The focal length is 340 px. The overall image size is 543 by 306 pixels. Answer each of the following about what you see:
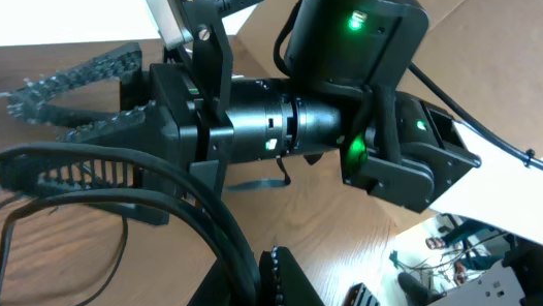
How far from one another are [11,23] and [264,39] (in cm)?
70.0

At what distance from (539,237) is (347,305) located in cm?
49.1

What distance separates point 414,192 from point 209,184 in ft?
0.443

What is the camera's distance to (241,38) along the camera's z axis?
43.25 inches

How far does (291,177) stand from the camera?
83.4cm

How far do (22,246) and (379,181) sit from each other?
41.6 cm

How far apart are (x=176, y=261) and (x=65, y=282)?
6.02 inches

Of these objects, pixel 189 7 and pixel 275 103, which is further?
pixel 275 103

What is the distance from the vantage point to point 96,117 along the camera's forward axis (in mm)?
208

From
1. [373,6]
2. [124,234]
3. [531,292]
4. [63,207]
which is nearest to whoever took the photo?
[373,6]

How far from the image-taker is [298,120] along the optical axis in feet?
0.695

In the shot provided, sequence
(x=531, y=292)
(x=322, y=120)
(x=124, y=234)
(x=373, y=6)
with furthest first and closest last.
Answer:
(x=124, y=234) > (x=531, y=292) > (x=322, y=120) > (x=373, y=6)

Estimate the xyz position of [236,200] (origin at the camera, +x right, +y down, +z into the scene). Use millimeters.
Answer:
(-70, 93, 668)

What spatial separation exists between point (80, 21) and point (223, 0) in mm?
569

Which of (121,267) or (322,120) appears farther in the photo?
(121,267)

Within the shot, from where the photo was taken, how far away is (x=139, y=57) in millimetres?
201

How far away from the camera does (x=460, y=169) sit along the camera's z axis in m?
0.227

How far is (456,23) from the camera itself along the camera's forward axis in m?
0.797

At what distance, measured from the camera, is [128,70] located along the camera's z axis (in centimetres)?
20.0

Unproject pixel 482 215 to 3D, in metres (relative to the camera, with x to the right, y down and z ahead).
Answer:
(0.161, 0.048, 0.262)

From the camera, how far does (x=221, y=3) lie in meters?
0.159

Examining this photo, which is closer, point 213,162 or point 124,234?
point 213,162

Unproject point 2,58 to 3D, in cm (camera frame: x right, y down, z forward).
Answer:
(-42.7, -15.0, 50.6)
